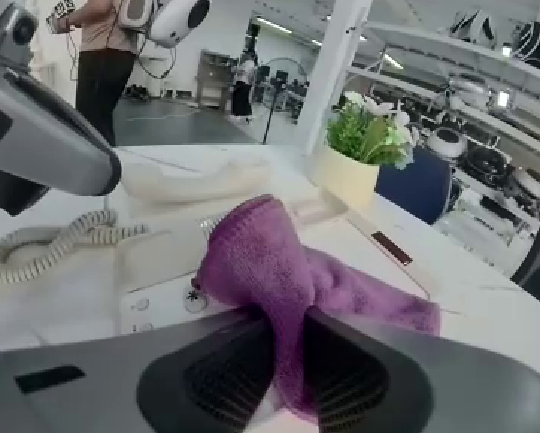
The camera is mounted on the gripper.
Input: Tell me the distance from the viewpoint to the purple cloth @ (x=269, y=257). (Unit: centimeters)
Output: 10.5 centimetres.
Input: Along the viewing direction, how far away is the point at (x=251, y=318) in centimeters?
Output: 9.2 centimetres.
